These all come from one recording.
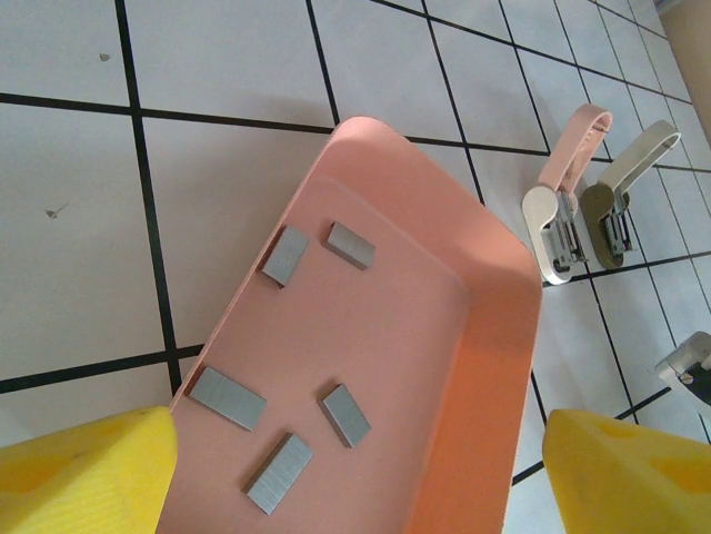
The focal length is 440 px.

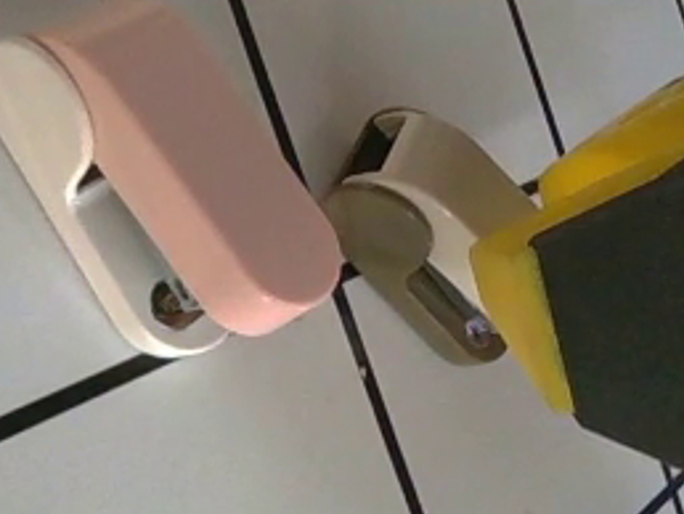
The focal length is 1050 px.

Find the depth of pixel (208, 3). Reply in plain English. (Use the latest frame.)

In camera coordinates, pixel (208, 3) has a depth of 225 millimetres.

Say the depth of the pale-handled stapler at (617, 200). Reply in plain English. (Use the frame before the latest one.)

Looking through the camera, the pale-handled stapler at (617, 200) is about 344 millimetres away.

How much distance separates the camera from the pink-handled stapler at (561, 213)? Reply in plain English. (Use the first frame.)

The camera is separated from the pink-handled stapler at (561, 213) by 294 millimetres.

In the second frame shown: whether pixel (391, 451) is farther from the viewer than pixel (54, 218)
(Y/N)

Y

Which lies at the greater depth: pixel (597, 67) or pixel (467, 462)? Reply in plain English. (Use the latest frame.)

Seen from the camera, of pixel (597, 67) and pixel (467, 462) the further one is pixel (597, 67).

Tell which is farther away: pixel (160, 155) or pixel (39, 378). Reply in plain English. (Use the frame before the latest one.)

Of the pair pixel (160, 155) and pixel (39, 378), the one farther out is pixel (160, 155).

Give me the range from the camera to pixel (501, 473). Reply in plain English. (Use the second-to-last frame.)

The depth at pixel (501, 473) is 179 millimetres.

